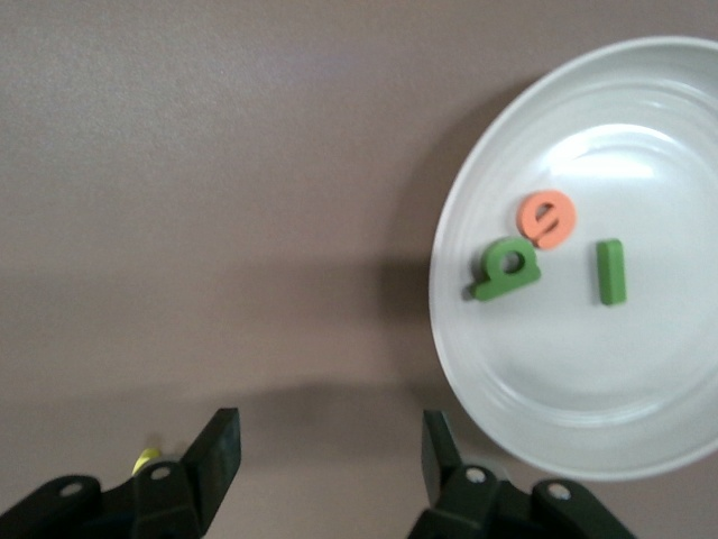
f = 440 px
<question>depth from camera for the beige plate at column 628, row 392
Give it in centimetres. Tell me briefly.</question>
<answer>The camera is 22.6 cm from the beige plate at column 628, row 392.</answer>
<question>To get my fingers lined up with the beige plate at column 628, row 392, which way and how far do I move sideways (centimetres)? Tell me briefly.</question>
<answer>My estimate is 15.2 cm right.</answer>
